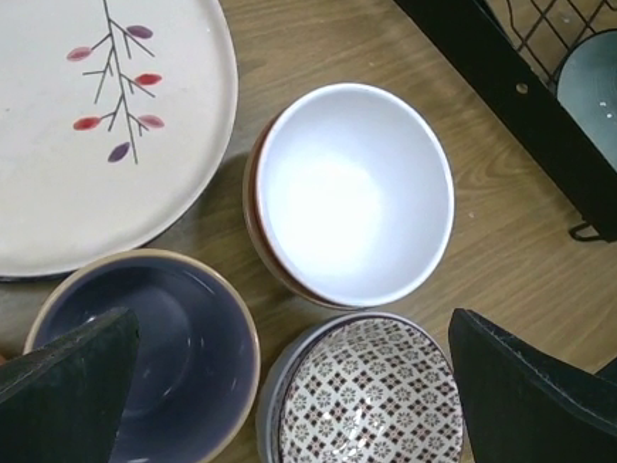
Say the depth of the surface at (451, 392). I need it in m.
0.311 meters
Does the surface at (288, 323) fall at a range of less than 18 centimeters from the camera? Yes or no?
No
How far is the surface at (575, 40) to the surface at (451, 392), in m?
0.325 meters
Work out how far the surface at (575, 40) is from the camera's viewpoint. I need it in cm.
46.3 centimeters
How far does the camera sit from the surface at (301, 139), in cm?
30.3 centimeters
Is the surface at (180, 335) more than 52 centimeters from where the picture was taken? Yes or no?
No
